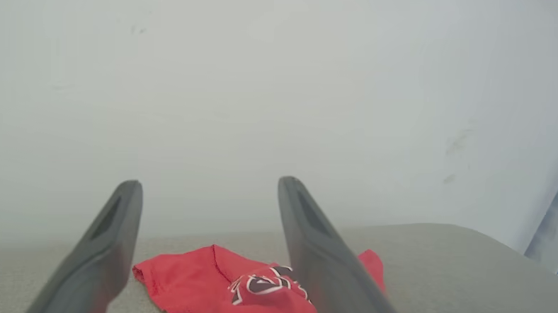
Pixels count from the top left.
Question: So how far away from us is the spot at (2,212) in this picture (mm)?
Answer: around 461 mm

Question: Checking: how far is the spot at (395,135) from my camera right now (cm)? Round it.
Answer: around 77 cm

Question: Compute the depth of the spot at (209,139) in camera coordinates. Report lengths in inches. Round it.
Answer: around 23 in

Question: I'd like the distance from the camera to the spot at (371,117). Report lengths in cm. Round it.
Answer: around 72 cm

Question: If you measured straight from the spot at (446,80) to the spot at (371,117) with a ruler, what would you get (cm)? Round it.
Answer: around 20 cm

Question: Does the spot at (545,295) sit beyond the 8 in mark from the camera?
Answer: yes

